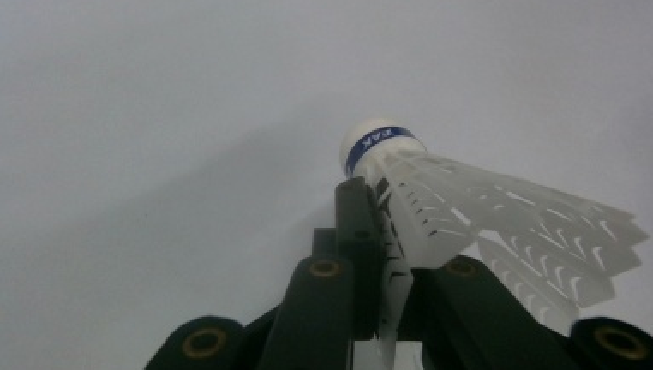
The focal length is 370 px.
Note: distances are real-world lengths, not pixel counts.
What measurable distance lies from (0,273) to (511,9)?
318 millimetres

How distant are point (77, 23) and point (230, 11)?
6.8cm

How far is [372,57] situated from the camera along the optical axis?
20.6 cm

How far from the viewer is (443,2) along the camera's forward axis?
243mm

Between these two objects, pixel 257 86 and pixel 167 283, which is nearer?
pixel 167 283

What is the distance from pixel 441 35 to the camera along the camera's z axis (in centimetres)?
23.0

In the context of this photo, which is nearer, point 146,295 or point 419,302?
point 419,302

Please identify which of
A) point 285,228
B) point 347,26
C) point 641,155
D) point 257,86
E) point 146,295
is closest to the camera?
point 146,295

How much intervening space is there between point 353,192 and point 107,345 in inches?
3.84

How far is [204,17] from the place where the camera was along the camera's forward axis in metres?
0.183

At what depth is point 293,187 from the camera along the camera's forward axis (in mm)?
163

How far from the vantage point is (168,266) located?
5.39 inches

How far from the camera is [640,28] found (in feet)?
1.005

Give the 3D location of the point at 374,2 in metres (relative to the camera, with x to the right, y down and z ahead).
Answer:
(0.029, -0.110, 0.223)

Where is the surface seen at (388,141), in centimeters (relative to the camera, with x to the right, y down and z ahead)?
(2.1, -1.5, 12.6)

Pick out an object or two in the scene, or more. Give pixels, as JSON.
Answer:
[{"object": "white shuttlecock", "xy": [449, 204]}]

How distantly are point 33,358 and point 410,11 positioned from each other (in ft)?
0.805

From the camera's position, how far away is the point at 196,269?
5.47 inches
